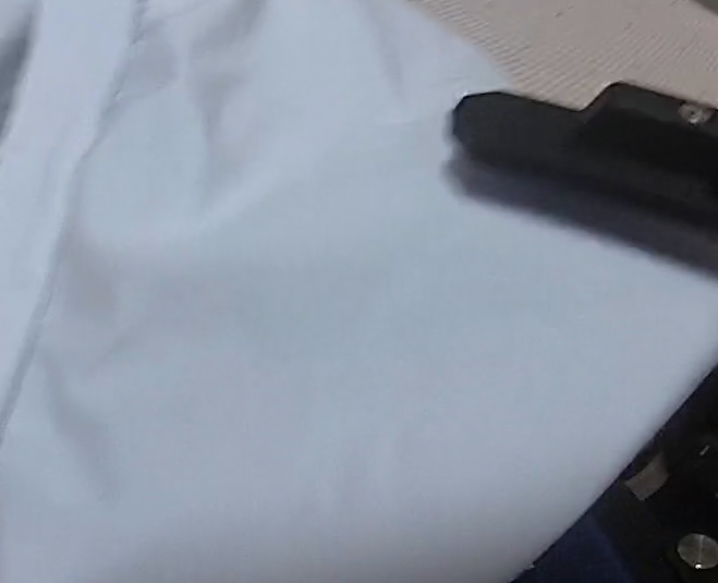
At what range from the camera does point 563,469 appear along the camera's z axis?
97 mm

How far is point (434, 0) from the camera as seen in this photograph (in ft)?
1.393

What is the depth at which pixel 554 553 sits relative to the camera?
3.79 inches

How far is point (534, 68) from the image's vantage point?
394 millimetres

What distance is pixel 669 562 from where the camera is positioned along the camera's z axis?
0.075 m

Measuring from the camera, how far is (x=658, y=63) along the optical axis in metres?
0.431
